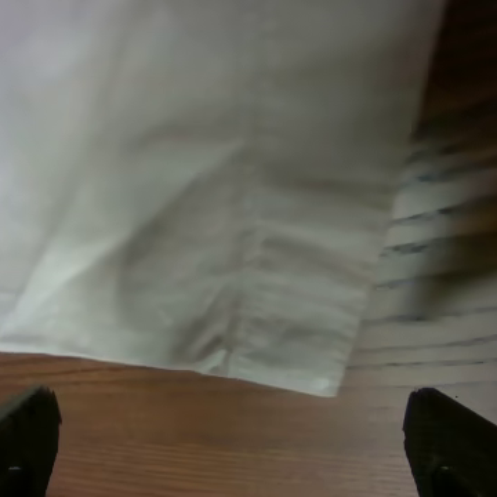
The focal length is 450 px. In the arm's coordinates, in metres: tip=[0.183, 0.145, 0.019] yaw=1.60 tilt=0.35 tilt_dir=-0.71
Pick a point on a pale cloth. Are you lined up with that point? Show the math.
Pale cloth: at (98, 170)
Going straight down, the gripper lands at: (254, 323)
Offset right in the picture ≈ -0.039 m
Offset up in the picture ≈ 0.036 m
Picture right, in the arm's axes = (cos(yaw), sin(yaw)) = (cos(1.60), sin(1.60)) = (-0.029, 1.000)
Picture up, in the arm's axes = (-sin(yaw), cos(yaw)) = (-1.000, -0.029)
Move = offset right × picture right + offset up × picture up = -0.039 × (-0.029, 1.000) + 0.036 × (-1.000, -0.029) = (-0.035, -0.040) m
Goal = tip + move = (0.183, 0.145) + (-0.035, -0.040) = (0.148, 0.105) m
Length of the move = √((-0.035)² + (-0.040)²) = 0.053 m
Lined up (within 0.02 m)? 0.053 ≥ 0.02, so no
